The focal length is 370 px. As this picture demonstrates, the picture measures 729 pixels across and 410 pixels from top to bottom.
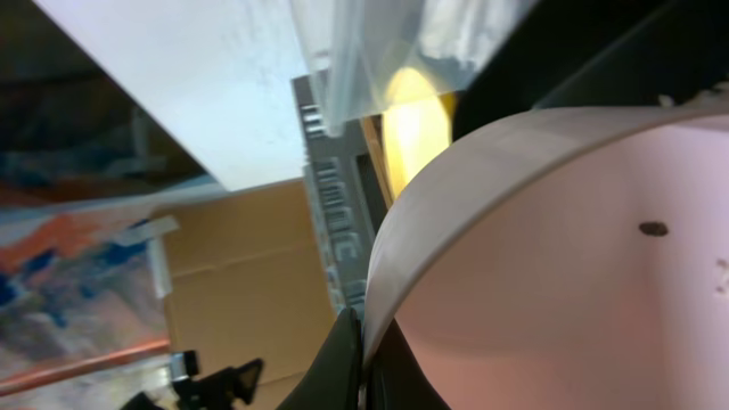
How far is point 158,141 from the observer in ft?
3.96

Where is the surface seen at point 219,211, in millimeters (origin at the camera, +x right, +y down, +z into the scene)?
(-460, 26, 1197)

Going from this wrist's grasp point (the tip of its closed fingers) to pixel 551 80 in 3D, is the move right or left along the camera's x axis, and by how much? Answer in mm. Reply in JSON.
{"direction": "right", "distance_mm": 82}

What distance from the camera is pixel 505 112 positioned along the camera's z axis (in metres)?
0.18

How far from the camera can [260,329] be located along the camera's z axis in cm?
114.4

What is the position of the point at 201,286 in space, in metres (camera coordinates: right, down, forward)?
(-0.501, 0.260, 1.152)

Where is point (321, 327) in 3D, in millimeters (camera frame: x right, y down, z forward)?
(-124, 390, 1159)

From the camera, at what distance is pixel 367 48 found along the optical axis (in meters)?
0.21

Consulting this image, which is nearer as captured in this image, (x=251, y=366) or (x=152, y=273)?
(x=251, y=366)

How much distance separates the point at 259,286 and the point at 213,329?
18.5 centimetres

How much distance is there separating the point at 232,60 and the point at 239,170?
20.52 inches

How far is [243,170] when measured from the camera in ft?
3.44

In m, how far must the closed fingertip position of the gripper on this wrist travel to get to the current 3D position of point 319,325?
1.13

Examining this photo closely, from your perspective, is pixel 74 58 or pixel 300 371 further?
pixel 74 58

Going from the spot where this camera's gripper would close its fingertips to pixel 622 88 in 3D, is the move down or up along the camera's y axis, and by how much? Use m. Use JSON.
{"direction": "up", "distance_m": 0.076}

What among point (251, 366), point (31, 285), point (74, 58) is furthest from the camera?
point (74, 58)

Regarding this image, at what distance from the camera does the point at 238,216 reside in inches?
47.28

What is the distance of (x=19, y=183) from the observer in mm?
1143

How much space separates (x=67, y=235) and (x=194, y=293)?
1.419 ft

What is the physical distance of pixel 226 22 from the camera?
479mm

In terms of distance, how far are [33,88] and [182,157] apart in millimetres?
530

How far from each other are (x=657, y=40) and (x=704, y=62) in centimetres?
1.6

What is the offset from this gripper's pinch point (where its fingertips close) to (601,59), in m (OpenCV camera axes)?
(0.090, -0.088, 0.042)

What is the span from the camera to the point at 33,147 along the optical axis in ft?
3.81

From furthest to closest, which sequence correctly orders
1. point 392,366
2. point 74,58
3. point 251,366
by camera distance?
point 74,58 > point 251,366 > point 392,366

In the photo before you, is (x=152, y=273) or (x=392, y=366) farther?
(x=152, y=273)

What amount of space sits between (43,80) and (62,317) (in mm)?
765
